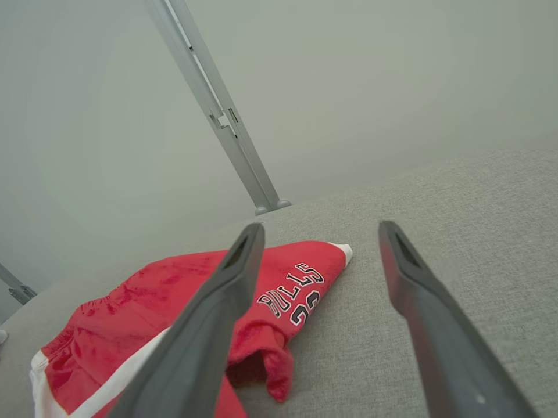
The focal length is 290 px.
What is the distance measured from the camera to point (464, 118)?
59.4 cm

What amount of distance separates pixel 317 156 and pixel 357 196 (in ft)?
1.088

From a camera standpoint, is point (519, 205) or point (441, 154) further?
point (441, 154)

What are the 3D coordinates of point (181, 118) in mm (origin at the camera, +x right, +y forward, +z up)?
(-232, 711, 217)

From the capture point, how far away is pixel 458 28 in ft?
1.686

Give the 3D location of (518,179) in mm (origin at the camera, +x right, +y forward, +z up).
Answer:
(259, 280, 32)

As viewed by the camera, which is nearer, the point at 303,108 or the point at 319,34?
the point at 319,34

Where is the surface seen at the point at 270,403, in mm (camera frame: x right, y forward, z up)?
(-6, 197, -134)

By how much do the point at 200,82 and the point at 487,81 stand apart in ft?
2.044

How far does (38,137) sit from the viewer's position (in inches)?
31.60

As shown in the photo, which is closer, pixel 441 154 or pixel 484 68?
pixel 484 68

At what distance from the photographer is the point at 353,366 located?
19.3cm

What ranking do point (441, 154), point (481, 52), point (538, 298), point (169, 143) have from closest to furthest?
1. point (538, 298)
2. point (481, 52)
3. point (441, 154)
4. point (169, 143)

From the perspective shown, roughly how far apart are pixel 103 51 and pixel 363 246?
71.6cm

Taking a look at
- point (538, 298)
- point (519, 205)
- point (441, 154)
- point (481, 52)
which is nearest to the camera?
point (538, 298)

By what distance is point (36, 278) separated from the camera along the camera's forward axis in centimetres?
112.6

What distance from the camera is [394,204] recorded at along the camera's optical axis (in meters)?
0.332

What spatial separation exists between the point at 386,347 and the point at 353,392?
0.038 metres

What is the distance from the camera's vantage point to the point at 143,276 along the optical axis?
1.080ft

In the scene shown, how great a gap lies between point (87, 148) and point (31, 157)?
0.183 metres

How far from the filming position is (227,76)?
64.2cm

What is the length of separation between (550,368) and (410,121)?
1.900ft

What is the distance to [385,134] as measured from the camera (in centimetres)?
64.5
